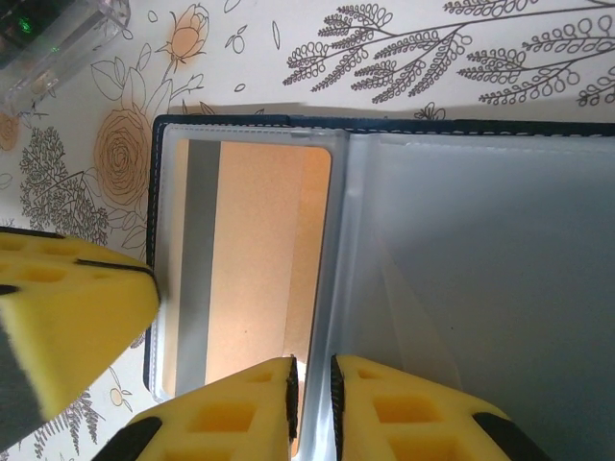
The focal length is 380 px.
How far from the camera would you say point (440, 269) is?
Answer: 8.0cm
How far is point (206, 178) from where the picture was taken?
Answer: 11.2cm
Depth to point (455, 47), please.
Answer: 8.5cm
